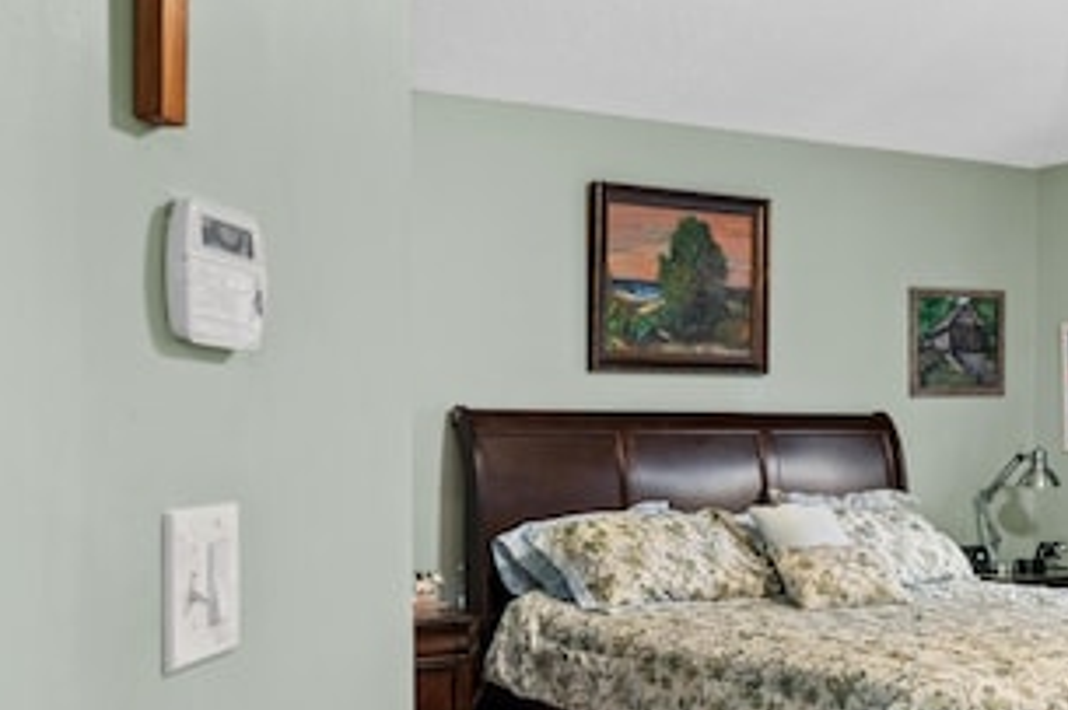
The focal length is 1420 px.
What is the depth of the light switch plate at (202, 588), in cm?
97.5
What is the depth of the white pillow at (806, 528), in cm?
487.1
